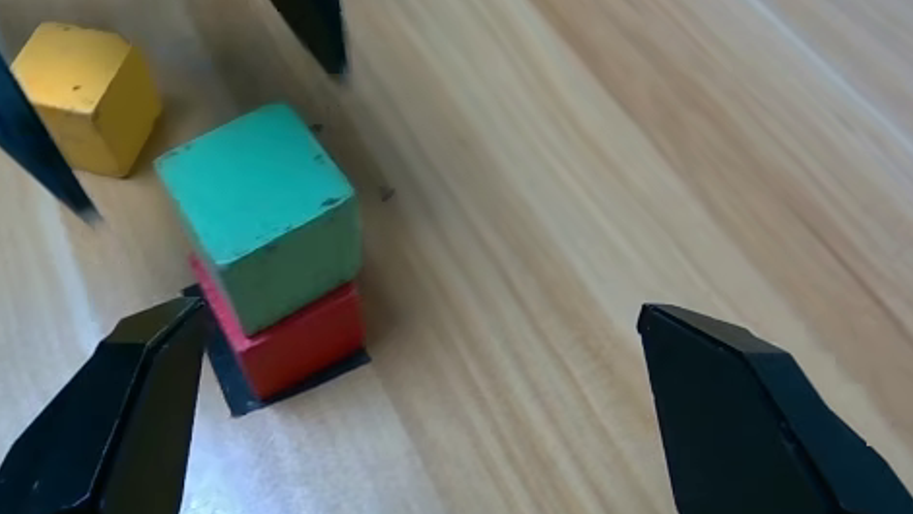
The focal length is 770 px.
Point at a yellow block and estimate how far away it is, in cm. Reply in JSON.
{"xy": [88, 96], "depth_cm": 27.3}
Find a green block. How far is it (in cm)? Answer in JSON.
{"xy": [262, 216], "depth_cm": 19.6}
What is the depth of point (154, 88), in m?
0.308
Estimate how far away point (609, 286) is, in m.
0.268
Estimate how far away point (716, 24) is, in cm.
33.2
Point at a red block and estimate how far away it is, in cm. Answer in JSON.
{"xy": [303, 338], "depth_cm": 23.3}
